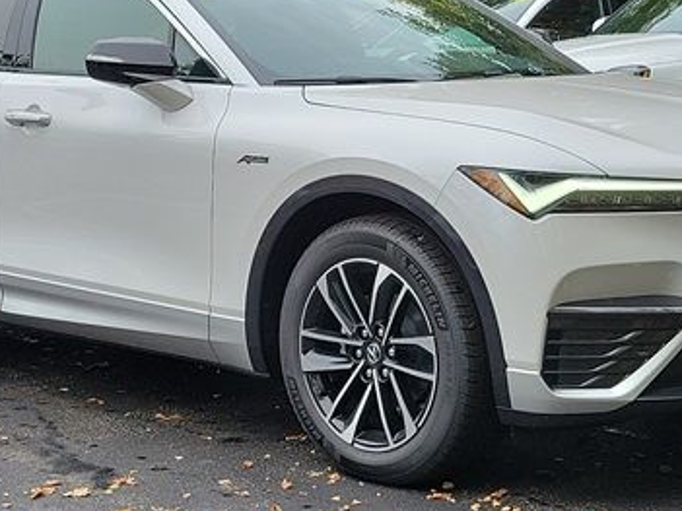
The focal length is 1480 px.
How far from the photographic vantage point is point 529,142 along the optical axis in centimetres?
414

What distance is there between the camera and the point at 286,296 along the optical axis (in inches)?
183

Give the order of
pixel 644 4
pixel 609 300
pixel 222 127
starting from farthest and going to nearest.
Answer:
pixel 644 4, pixel 222 127, pixel 609 300

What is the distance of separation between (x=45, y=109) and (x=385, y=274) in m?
1.66

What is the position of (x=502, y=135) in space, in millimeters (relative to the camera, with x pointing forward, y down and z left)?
(4199, -341, -457)

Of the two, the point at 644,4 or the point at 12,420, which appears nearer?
the point at 12,420

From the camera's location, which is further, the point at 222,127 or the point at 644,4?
the point at 644,4

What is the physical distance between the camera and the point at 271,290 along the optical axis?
476 cm

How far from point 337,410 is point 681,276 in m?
1.15

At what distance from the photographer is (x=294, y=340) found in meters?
4.63

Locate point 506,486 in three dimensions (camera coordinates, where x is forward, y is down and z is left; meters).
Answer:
(4.46, 0.69, -0.49)

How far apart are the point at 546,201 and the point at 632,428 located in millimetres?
1325

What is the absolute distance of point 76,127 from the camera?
207 inches

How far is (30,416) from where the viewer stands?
215 inches

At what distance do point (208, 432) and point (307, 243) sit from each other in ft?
2.83

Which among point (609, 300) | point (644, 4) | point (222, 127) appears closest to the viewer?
point (609, 300)

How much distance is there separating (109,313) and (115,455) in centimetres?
54

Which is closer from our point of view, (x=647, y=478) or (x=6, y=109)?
(x=647, y=478)

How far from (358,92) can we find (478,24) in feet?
3.88

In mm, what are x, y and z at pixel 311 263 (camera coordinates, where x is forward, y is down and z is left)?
(4568, 24, 90)

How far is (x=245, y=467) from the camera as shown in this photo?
4748 millimetres

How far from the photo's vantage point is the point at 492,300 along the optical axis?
4120 millimetres

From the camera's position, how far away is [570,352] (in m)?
4.07
